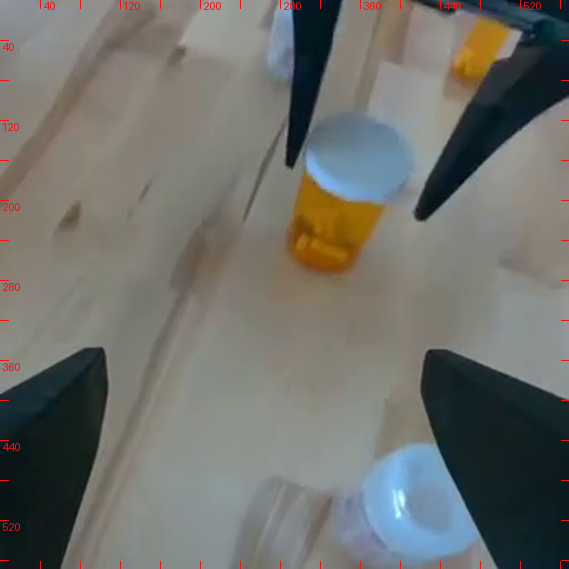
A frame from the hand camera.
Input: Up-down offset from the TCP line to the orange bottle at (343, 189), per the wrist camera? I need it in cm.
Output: 1.7 cm up.
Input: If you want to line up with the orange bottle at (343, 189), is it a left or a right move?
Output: Right.
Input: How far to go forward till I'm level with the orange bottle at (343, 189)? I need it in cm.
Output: 11.4 cm.
